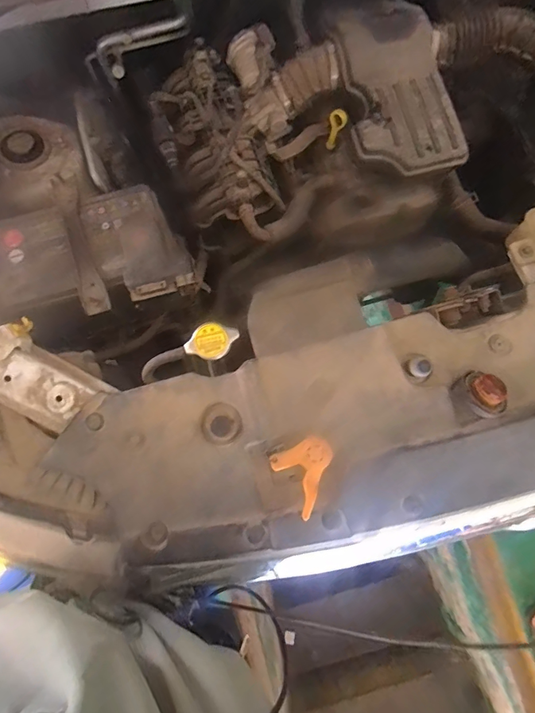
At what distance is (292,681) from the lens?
1.698m

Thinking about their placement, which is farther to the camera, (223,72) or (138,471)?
(223,72)

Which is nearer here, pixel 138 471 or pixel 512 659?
pixel 138 471

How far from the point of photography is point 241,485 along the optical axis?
423 millimetres

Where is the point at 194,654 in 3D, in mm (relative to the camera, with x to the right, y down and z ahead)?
(-77, 315, 414)

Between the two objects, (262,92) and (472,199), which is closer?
(262,92)

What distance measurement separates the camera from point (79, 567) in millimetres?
442

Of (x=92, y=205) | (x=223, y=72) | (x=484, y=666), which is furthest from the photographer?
(x=484, y=666)

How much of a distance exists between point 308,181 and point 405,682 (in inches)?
76.42

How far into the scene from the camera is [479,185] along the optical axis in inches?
33.23

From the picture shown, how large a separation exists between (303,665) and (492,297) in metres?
2.003

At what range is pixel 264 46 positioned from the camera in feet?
1.932

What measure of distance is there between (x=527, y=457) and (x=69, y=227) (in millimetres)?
628

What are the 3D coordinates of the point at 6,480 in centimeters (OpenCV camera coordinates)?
(-28.4, 13.4, 42.5)

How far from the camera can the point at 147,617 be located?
0.435 metres

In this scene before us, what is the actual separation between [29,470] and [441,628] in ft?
6.580

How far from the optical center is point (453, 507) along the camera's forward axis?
15.91 inches

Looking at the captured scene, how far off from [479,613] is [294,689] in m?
0.843

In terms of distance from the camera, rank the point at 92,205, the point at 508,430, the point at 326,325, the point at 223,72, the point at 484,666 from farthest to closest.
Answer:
the point at 484,666 → the point at 223,72 → the point at 92,205 → the point at 326,325 → the point at 508,430

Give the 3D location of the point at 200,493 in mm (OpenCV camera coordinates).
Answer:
(-72, 146, 418)

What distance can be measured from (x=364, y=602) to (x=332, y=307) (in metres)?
2.123

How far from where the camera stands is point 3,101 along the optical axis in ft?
2.365

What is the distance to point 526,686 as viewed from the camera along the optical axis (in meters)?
1.401
